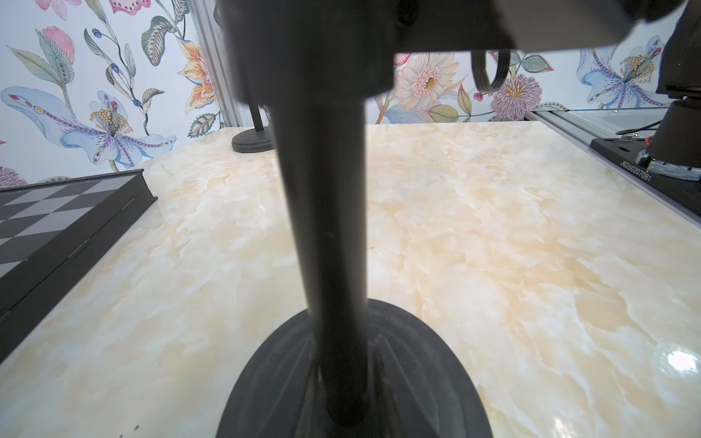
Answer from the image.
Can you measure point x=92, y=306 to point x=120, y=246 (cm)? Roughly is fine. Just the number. 8
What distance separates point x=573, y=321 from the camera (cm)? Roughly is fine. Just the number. 14
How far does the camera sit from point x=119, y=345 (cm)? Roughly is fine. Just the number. 15
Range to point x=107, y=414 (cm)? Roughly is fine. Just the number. 12
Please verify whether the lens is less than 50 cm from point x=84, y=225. yes
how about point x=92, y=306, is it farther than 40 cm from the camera no
